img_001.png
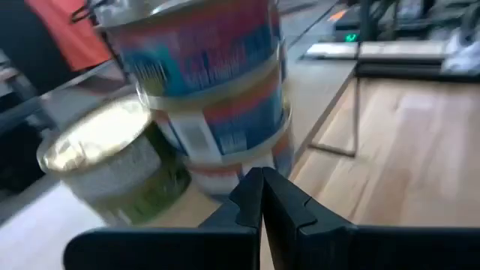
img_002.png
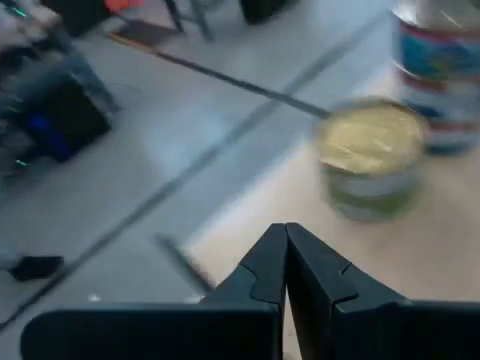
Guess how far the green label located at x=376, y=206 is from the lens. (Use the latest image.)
36.9 centimeters.
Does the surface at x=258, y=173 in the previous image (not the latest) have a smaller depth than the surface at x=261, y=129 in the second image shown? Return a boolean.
True
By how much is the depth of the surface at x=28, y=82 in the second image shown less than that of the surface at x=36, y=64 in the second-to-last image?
39.5 centimeters.
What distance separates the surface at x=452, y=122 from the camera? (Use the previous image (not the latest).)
36.4 centimeters.
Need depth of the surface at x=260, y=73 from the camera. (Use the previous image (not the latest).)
12.4 centimeters.
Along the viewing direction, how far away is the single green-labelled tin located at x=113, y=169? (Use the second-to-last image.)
14.5 centimeters.
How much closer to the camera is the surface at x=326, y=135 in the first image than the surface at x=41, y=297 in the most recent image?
127.4 centimeters.
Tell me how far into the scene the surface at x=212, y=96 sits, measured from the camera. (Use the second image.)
249.7 centimeters.
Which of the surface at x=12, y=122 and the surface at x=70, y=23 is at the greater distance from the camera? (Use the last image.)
The surface at x=70, y=23.
